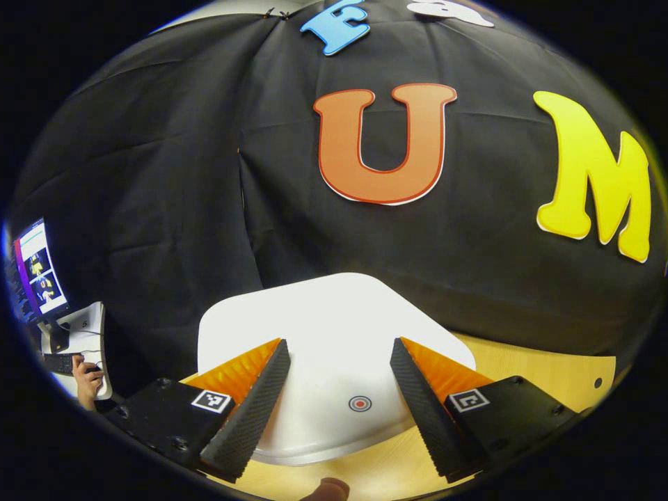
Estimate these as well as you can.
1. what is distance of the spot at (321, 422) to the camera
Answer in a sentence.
In this image, the depth of the spot at (321, 422) is roughly 9.7 centimetres.
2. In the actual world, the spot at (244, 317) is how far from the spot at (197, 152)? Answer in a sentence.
Measured in 3D, the distance from the spot at (244, 317) to the spot at (197, 152) is 58.0 centimetres.
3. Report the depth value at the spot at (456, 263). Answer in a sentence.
The distance between the lens and the spot at (456, 263) is 35.0 centimetres.
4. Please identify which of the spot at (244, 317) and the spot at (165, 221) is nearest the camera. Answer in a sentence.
In this photo, of the spot at (244, 317) and the spot at (165, 221), the one closer to the camera is the spot at (244, 317).
